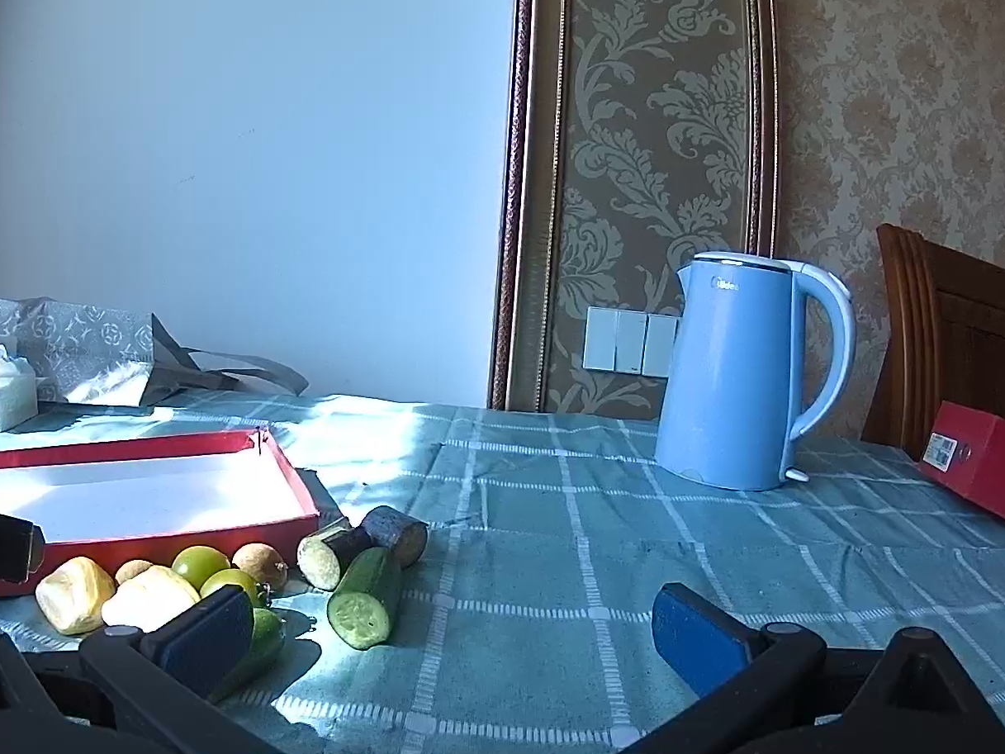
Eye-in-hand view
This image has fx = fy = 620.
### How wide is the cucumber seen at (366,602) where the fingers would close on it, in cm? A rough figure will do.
I'd put it at 3 cm.

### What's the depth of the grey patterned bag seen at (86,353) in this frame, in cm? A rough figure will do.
Approximately 67 cm.

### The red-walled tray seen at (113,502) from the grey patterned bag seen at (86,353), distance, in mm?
Close to 352 mm.

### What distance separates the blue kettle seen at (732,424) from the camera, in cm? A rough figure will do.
Approximately 57 cm.

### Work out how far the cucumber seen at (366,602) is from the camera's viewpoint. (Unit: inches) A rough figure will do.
12 in, roughly.

